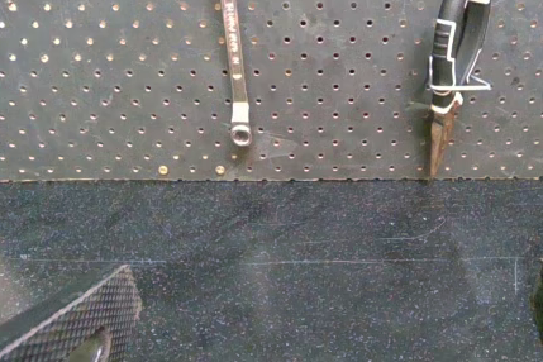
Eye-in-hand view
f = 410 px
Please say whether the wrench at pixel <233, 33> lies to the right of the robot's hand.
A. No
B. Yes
A
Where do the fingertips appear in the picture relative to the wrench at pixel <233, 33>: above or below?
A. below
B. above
A
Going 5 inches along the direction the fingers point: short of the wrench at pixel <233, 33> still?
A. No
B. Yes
B
